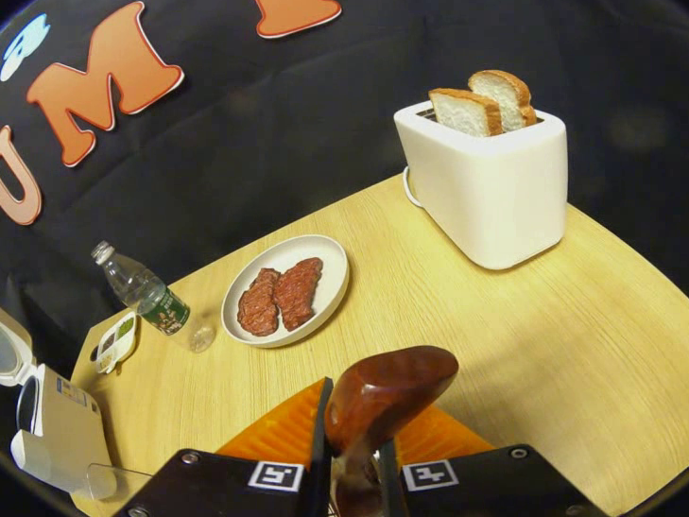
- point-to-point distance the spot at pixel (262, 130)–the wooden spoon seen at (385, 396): 22.3 inches
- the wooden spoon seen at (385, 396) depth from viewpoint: 2.8 inches
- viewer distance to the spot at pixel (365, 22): 15.7 inches
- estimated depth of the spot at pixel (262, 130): 20.2 inches
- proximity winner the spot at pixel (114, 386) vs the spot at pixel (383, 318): The spot at pixel (383, 318)
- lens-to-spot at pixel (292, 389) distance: 11.4 inches
